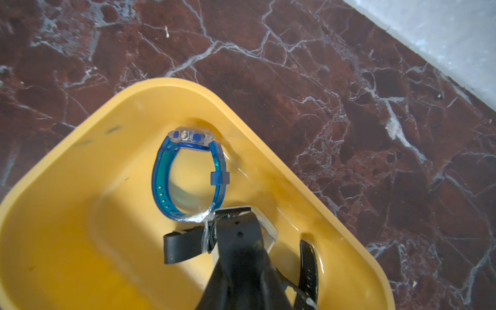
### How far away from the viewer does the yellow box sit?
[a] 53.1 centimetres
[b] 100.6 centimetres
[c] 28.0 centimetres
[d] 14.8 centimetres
d

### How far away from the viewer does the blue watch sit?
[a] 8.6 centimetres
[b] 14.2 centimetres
b

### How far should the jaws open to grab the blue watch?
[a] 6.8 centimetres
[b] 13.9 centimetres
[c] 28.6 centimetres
a

